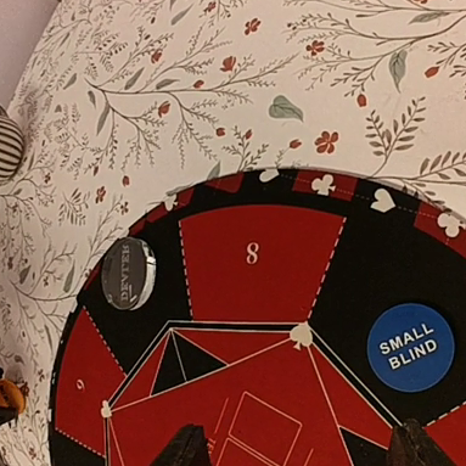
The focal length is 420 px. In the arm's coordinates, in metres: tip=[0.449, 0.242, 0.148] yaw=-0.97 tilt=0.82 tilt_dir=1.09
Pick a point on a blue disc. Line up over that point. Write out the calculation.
Blue disc: pixel (410, 344)
Going straight down, the gripper lands at: (409, 381)
Error right in the image ≈ 0.002 m
Error up in the image ≈ 0.021 m
Image right, in the arm's axes = (cos(yaw), sin(yaw)) = (cos(-0.97), sin(-0.97)) = (0.565, -0.825)
Image up, in the arm's axes = (-sin(yaw), cos(yaw)) = (0.825, 0.565)
Move = error right × image right + error up × image up = 0.002 × (0.565, -0.825) + 0.021 × (0.825, 0.565) = (0.018, 0.010) m
Goal = tip + move = (0.449, 0.242) + (0.018, 0.010) = (0.467, 0.252) m
Distance to move = √(0.018² + 0.010²) = 0.021 m
Lined up to begin with (within 0.02 m)? 0.021 ≥ 0.02, so no
